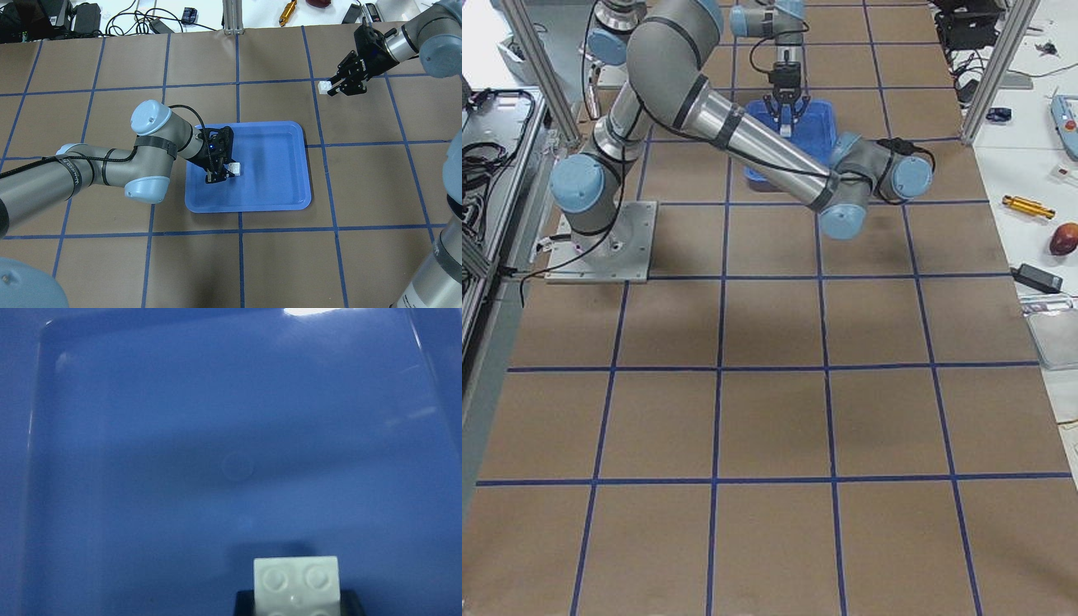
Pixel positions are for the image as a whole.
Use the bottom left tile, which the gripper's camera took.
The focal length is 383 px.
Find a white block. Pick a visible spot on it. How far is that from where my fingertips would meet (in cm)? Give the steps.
Where the fingertips would meet: at (295, 613), depth ~ 16.0 cm
White block: at (297, 601), depth ~ 14.0 cm
Ahead = object depth - fingertip depth = 14.0 - 16.0 = -2.0 cm
Right of the fingertips ~ -0.1 cm
Down from the fingertips ~ -1.2 cm
Total distance = sqrt(ahead**2 + right**2 + down**2) = sqrt((-2.0)**2 + (-0.1)**2 + (-1.2)**2) = 2.3 cm
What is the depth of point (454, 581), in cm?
16.7
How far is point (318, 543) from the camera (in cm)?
17.6
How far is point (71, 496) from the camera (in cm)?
19.1
